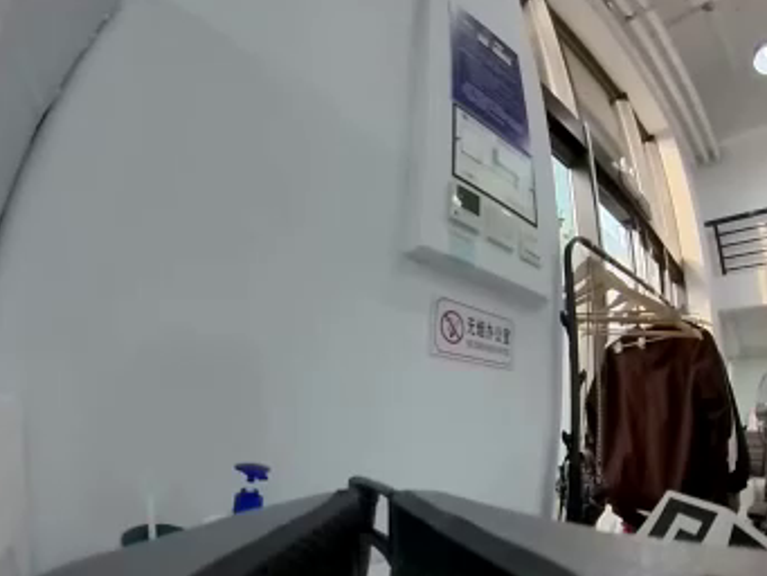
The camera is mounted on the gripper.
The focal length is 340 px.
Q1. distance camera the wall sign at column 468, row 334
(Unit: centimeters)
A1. 68.4 cm

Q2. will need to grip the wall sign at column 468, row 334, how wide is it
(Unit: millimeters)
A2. 116 mm

